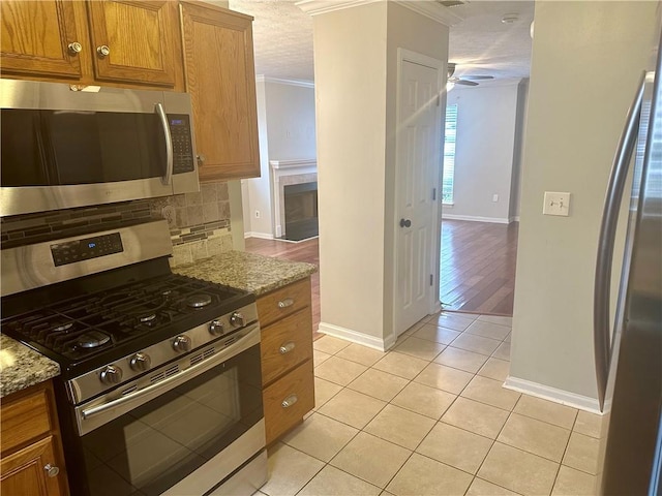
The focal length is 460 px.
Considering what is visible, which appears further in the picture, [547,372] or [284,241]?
[284,241]

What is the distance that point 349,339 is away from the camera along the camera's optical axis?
3430 millimetres

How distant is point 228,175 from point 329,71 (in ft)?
4.72

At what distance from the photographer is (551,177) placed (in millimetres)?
2387

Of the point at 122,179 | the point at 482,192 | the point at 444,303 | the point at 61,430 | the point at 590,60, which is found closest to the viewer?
the point at 61,430

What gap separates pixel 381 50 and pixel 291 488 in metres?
2.51

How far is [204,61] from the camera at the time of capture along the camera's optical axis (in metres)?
1.91

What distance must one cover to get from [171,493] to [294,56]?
4545mm

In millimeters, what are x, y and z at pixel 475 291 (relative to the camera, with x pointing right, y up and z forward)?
(1424, -434, 4496)

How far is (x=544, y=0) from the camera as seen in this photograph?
2.24 metres

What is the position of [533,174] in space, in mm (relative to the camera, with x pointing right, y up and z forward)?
(1079, 395, 2432)

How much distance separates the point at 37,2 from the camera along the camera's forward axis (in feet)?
4.53

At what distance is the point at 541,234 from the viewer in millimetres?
2482

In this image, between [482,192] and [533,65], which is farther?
[482,192]

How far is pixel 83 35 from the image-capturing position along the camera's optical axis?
1505 mm

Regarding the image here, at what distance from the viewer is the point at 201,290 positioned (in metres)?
1.83

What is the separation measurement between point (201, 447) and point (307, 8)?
2748 millimetres

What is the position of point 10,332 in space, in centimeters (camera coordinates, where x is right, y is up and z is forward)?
(-102, -27, 146)

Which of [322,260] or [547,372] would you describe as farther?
[322,260]

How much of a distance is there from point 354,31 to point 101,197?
2079mm

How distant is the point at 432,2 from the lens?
10.0 ft

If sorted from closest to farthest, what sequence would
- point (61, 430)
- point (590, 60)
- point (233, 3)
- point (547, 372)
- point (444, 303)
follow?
point (61, 430) < point (590, 60) < point (547, 372) < point (233, 3) < point (444, 303)

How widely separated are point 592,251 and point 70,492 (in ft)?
8.05
